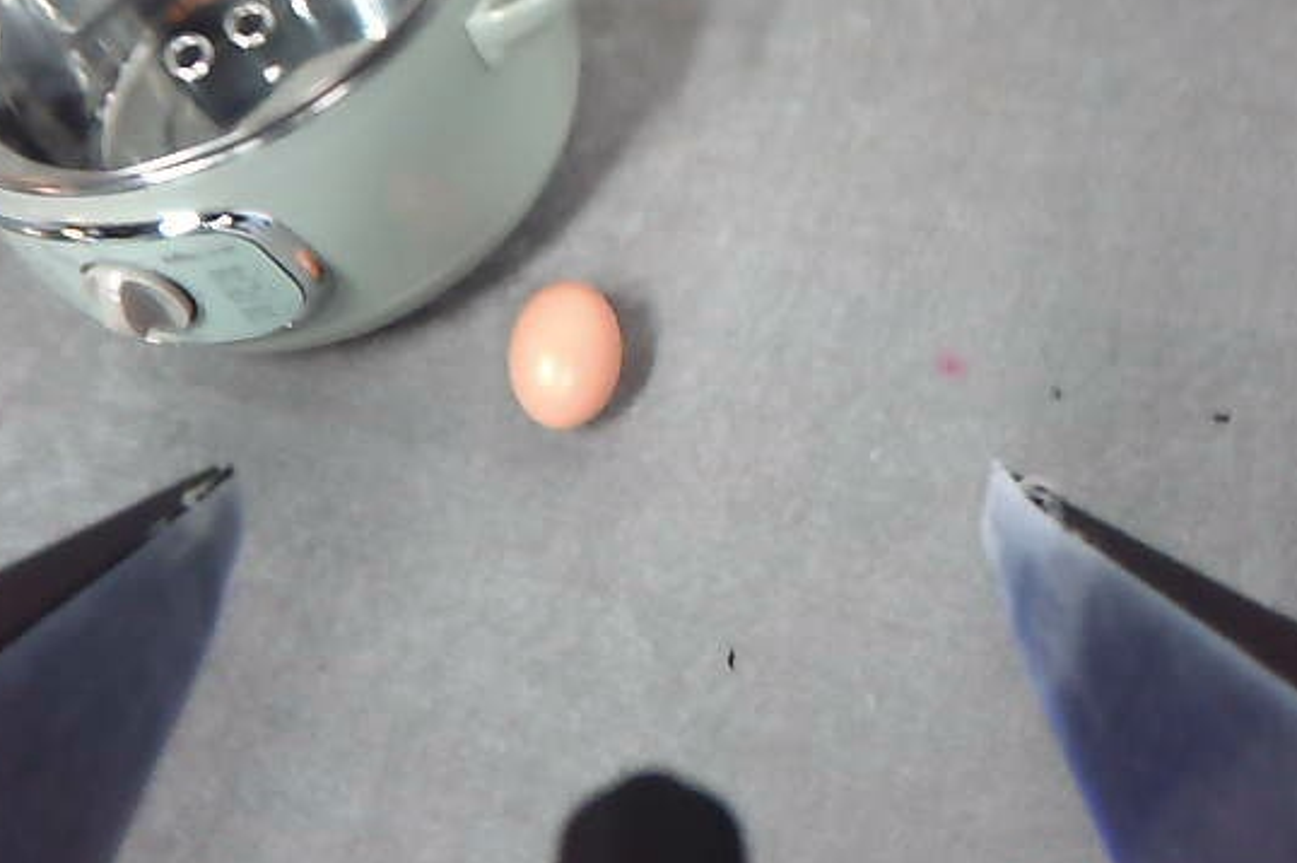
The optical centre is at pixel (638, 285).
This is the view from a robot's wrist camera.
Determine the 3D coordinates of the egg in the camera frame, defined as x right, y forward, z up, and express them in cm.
(-2.6, 39.8, -2.1)

